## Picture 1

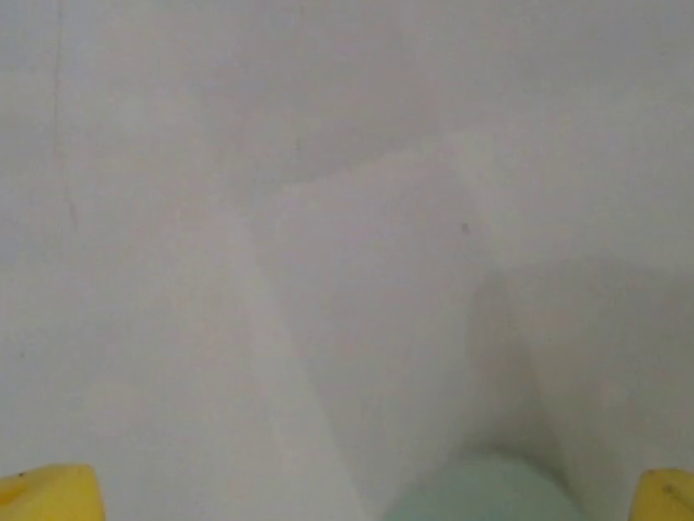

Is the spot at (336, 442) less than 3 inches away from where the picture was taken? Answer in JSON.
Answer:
{"answer": false}
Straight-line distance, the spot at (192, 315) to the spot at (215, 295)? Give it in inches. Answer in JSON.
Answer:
{"answer_in": 0.4}
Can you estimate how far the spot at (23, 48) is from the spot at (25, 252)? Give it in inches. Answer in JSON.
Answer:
{"answer_in": 2.6}
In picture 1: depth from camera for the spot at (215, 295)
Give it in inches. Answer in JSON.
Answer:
{"answer_in": 6.8}
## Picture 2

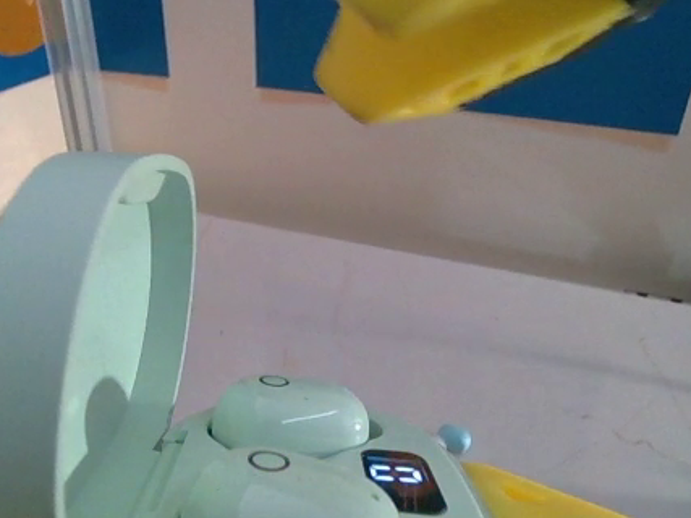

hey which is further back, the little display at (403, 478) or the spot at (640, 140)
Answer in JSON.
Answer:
{"answer": "spot at (640, 140)"}
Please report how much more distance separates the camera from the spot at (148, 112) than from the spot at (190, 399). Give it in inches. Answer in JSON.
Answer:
{"answer_in": 12.3}
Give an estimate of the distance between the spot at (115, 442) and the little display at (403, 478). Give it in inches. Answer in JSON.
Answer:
{"answer_in": 1.5}
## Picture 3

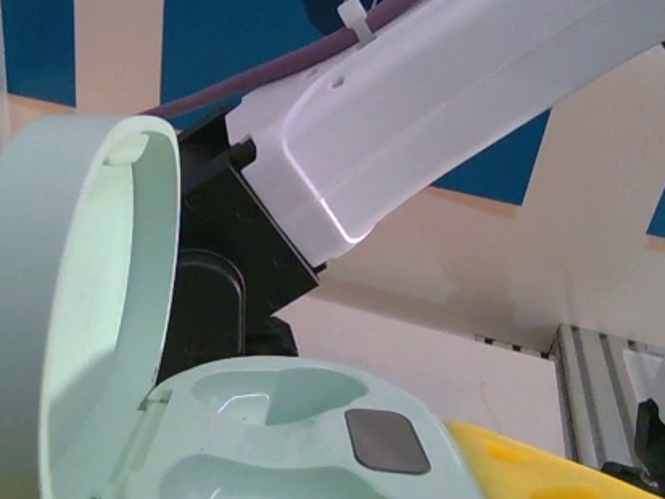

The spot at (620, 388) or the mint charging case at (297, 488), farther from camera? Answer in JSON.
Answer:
{"answer": "spot at (620, 388)"}
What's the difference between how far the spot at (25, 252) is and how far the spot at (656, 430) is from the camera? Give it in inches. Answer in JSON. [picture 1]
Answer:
{"answer_in": 4.0}
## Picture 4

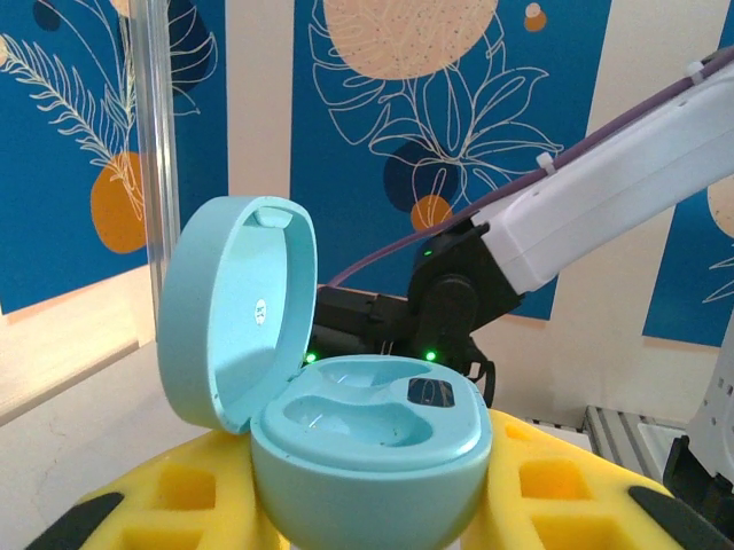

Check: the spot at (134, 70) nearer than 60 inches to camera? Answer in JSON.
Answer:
{"answer": true}
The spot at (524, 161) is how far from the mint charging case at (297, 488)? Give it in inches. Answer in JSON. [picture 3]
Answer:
{"answer_in": 24.8}
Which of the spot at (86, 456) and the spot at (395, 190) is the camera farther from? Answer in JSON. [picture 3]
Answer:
{"answer": "spot at (395, 190)"}
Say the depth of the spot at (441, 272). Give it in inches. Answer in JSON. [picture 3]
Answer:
{"answer_in": 28.7}
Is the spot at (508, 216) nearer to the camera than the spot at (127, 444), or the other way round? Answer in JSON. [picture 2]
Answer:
{"answer": "spot at (127, 444)"}
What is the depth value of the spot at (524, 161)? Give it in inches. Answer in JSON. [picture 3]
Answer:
{"answer_in": 25.7}
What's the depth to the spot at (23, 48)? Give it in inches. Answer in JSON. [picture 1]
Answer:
{"answer_in": 8.1}
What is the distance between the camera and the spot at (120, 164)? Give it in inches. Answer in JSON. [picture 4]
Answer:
{"answer_in": 27.5}
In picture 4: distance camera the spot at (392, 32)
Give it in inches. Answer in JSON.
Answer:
{"answer_in": 24.3}
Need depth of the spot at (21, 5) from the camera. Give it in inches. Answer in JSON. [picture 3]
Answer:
{"answer_in": 27.6}
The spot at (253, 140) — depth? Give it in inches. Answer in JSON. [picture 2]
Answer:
{"answer_in": 28.7}
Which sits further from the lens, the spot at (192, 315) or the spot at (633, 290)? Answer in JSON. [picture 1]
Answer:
{"answer": "spot at (192, 315)"}
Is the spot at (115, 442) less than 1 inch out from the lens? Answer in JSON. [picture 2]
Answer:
{"answer": false}
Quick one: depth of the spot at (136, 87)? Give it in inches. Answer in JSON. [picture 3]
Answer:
{"answer_in": 28.2}
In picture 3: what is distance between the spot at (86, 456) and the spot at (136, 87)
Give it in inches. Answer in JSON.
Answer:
{"answer_in": 27.8}
